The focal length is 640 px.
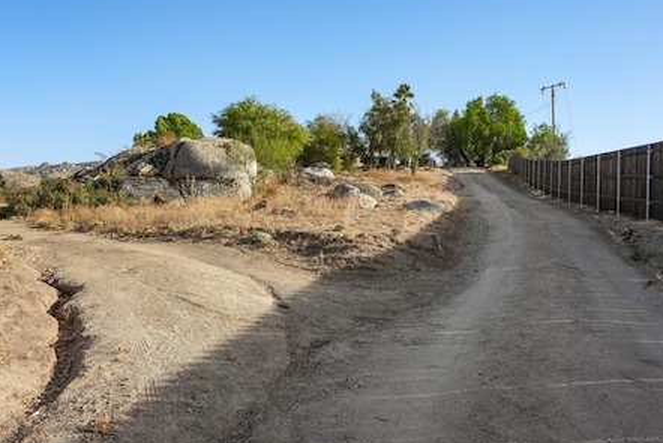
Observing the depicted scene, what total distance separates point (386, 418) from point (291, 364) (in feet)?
5.46

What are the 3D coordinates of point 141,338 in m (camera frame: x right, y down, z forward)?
(-1.94, 1.19, 6.33)

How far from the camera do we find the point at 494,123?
7670 cm

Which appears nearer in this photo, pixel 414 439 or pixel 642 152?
pixel 414 439

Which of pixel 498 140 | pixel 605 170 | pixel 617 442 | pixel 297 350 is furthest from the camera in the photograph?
pixel 498 140

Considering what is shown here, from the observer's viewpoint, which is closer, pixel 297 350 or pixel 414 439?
pixel 414 439

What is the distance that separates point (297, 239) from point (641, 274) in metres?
6.00

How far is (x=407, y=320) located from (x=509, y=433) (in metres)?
3.57

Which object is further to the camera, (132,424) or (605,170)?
(605,170)

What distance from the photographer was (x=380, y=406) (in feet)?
16.6

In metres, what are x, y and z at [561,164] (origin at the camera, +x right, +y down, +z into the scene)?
(10.44, -2.56, 30.06)

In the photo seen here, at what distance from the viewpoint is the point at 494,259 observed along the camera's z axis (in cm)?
1280

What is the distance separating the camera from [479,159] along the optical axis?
79118 millimetres

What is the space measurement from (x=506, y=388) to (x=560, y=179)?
87.6ft

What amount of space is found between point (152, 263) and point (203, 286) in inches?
63.4

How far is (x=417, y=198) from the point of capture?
907 inches

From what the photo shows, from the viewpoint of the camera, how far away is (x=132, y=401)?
4.86 meters

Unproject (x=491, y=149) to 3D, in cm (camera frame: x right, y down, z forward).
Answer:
(1858, -835, 7672)

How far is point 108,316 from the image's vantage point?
693cm

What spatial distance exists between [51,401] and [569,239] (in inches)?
506

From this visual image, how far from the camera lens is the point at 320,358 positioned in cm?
645

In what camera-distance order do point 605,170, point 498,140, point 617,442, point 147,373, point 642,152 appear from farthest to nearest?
point 498,140 > point 605,170 > point 642,152 > point 147,373 > point 617,442

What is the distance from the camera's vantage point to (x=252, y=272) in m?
10.2
